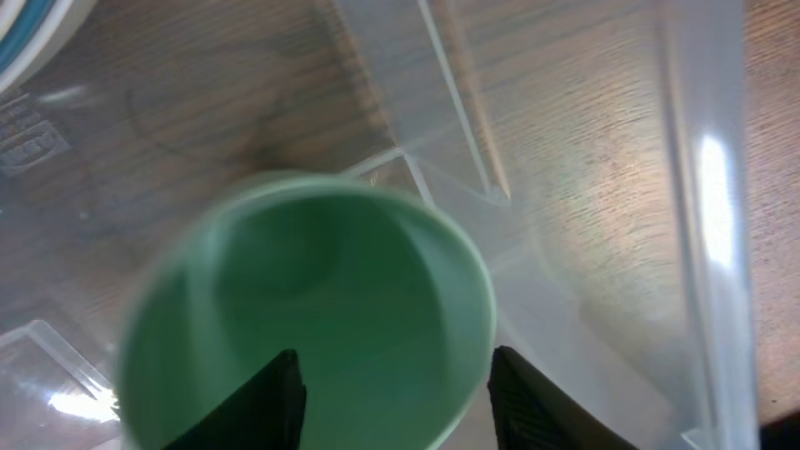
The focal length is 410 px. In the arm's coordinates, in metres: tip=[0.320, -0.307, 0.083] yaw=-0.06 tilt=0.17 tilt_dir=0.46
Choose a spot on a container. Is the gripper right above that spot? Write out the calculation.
Container: pixel (543, 113)
Going straight down, the gripper lands at: (370, 235)
Error right in the picture ~ 0.076 m
Error up in the picture ~ 0.050 m
Picture right, in the arm's axes = (cos(yaw), sin(yaw)) = (cos(-0.06), sin(-0.06)) = (0.998, -0.060)
Picture up, in the arm's axes = (-sin(yaw), cos(yaw)) = (0.060, 0.998)
Move = error right * picture right + error up * picture up = 0.076 * (0.998, -0.060) + 0.050 * (0.060, 0.998) = (0.079, 0.045) m
Goal = tip + move = (0.320, -0.307) + (0.079, 0.045) = (0.399, -0.262) m
Length of the move = sqrt(0.079**2 + 0.045**2) = 0.091 m
Lined up (within 0.02 m)? 0.091 >= 0.02, so no
